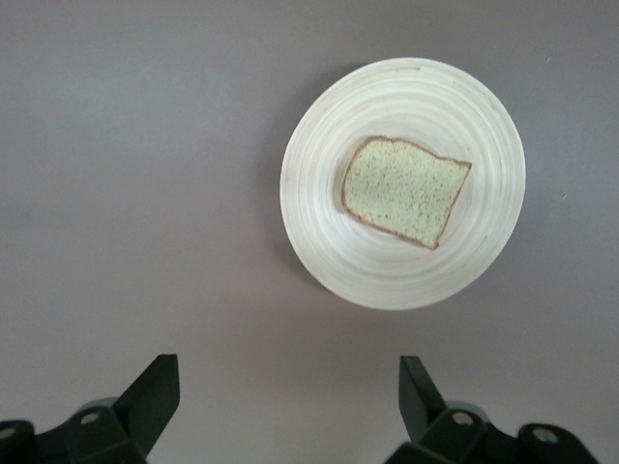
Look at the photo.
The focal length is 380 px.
what is distance between the spot at column 589, row 382 and the spot at column 406, row 367
Measure in centimetres. 63.0
Please tell me whether the spot at column 401, row 254 or the spot at column 589, row 382 is farther from the camera. spot at column 589, row 382
Depth difference? the spot at column 241, row 418 vs. the spot at column 240, row 14. Measure in centimetres. 11.8
Quick one: depth of the spot at column 406, row 367? Measure in centimetres. 14.1
